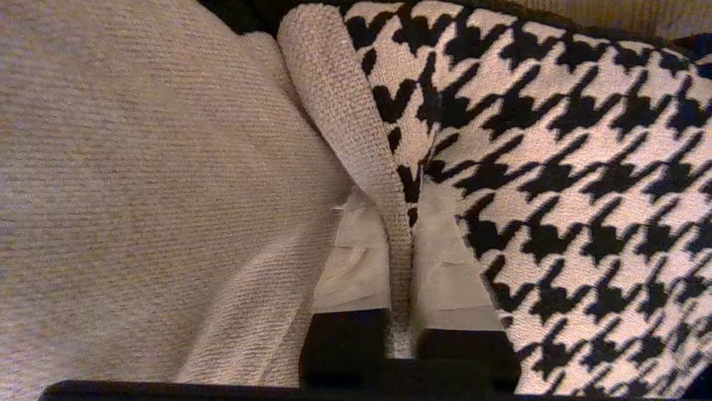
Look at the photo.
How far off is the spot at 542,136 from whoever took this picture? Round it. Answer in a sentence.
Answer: It's roughly 14 cm from the lens.
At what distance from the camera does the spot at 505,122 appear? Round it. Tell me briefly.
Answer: Roughly 14 cm from the viewpoint.
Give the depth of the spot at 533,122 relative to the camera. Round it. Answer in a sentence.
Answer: I'd say 14 cm.
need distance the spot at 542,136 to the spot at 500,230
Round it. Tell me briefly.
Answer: Estimated: 4 cm.
